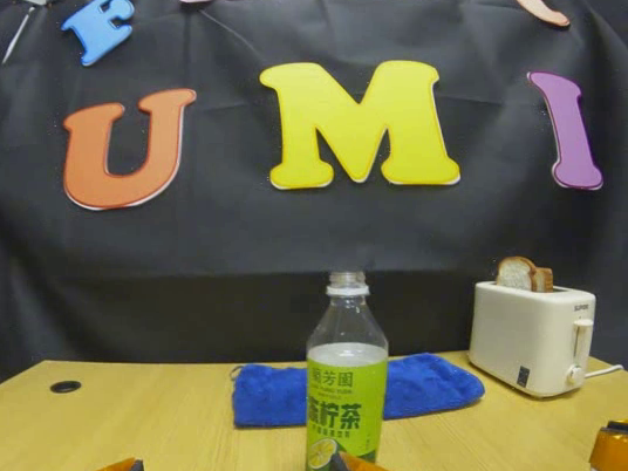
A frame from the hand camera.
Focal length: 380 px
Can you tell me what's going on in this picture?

A bottle with a green label stands on a wooden table in front of a blue cloth, with a toaster holding bread to the right and colorful letters on a black backdrop behind.

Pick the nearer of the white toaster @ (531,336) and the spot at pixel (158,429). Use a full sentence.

Of the white toaster @ (531,336) and the spot at pixel (158,429), nearest the camera position is the spot at pixel (158,429).

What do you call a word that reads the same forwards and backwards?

A palindrome.

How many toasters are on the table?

Just one.

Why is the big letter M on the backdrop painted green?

The letter M is actually yellow, not green.

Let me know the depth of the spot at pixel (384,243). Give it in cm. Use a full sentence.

The spot at pixel (384,243) is at a depth of 64.8 centimeters.

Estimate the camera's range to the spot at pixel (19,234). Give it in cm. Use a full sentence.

The estimated depth of the spot at pixel (19,234) from the camera is 61.5 centimeters.

